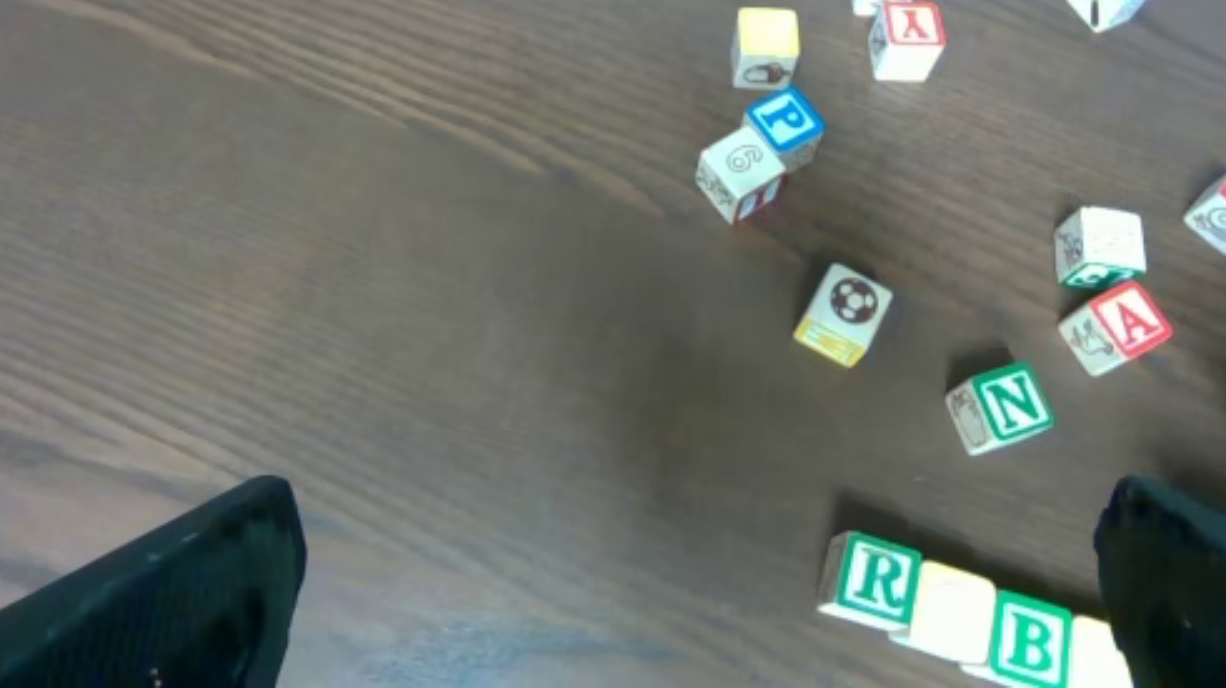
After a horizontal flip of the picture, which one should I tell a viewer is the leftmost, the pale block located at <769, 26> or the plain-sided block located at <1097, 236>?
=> the plain-sided block
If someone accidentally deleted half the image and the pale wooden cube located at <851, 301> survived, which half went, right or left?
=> left
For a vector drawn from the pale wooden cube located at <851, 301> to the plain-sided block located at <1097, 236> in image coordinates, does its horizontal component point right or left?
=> right
